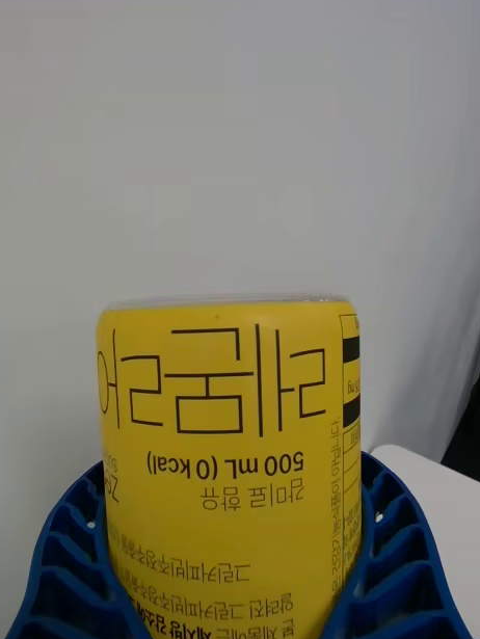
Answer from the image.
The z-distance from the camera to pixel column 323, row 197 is 341 millimeters.
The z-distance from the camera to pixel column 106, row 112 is 206 millimeters.
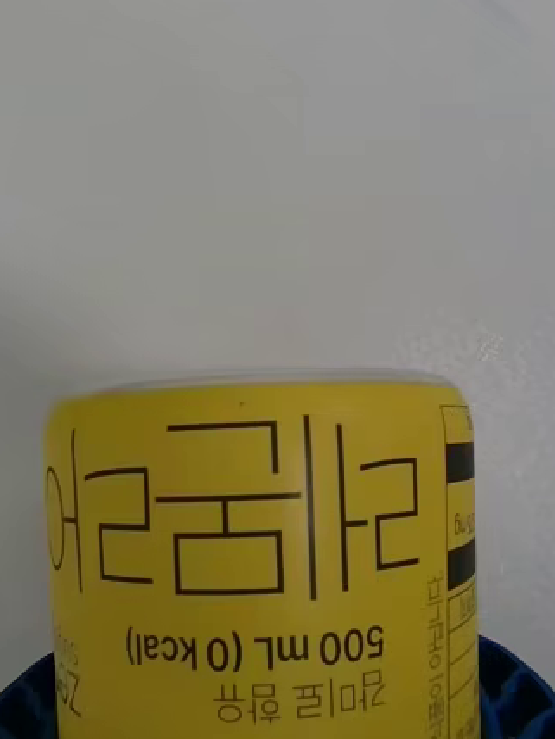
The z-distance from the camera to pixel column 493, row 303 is 140 millimeters.
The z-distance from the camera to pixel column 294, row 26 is 151 millimeters.
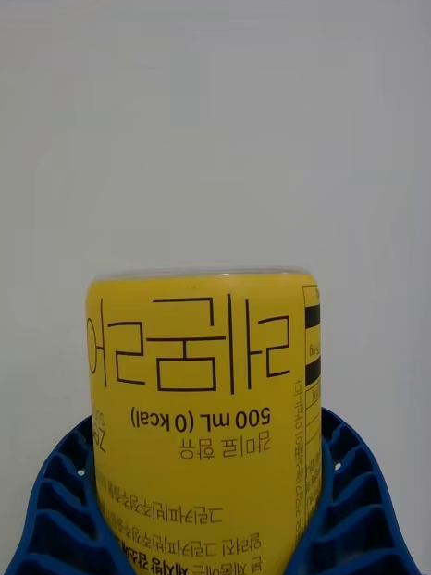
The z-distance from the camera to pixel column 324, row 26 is 348 millimeters.
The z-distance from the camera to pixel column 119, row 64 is 283 millimeters.
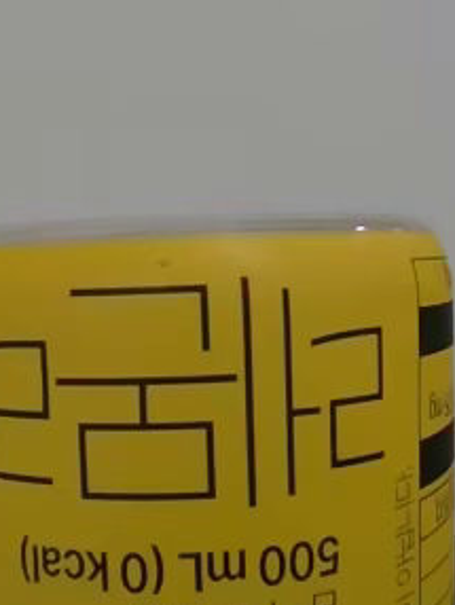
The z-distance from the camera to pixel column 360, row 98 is 320 millimeters.
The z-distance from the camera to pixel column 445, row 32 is 340 millimeters.
